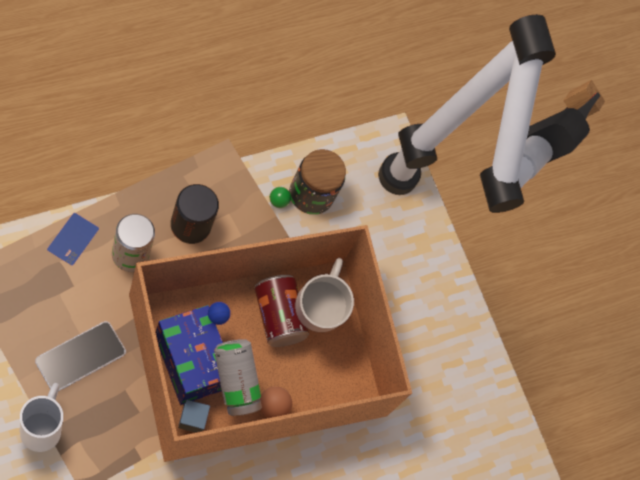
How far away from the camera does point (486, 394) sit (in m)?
2.503

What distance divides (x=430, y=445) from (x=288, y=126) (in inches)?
55.46

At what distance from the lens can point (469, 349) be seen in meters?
2.526

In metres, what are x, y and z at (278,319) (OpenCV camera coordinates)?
(-0.071, 0.136, 2.394)

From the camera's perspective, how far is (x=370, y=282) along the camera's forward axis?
239.8 centimetres

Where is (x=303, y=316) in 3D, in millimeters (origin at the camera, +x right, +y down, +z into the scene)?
(-28, 129, 2345)

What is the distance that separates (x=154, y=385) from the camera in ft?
7.561

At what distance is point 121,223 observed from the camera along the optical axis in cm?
234.5

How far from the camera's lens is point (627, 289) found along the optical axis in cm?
369.9

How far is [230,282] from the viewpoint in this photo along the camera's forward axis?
2474mm

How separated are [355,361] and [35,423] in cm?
56.4

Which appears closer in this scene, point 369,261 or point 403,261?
point 369,261

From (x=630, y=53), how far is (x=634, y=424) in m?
1.077

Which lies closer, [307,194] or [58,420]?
[58,420]

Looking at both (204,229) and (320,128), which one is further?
(320,128)

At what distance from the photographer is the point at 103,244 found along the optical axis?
2454mm

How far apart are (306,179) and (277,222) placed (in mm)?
127
